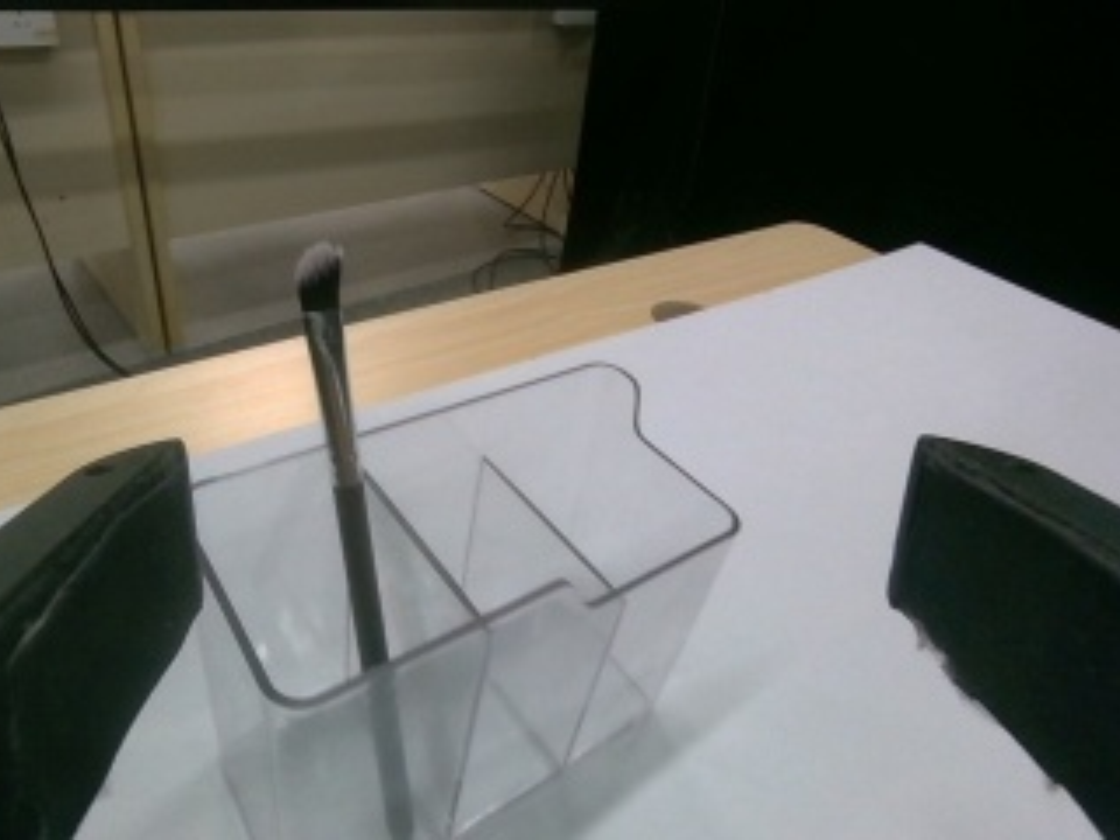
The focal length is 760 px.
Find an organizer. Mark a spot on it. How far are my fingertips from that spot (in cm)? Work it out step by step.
Where the fingertips would meet: pixel (531, 470), depth ≈ 11.4 cm
Organizer: pixel (551, 537), depth ≈ 19.5 cm
Forward = object depth − fingertip depth = 19.5 − 11.4 = 8.1 cm
Right of the fingertips ≈ 1.2 cm
Down from the fingertips ≈ 2.3 cm
Straight-line distance = √(forward² + right² + down²) = √(8.1² + 1.2² + 2.3²) = 8.5 cm
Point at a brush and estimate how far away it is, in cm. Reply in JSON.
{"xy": [320, 271], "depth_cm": 16.4}
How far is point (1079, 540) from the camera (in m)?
0.06
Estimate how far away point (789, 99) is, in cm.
124.9
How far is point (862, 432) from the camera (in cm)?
38.8
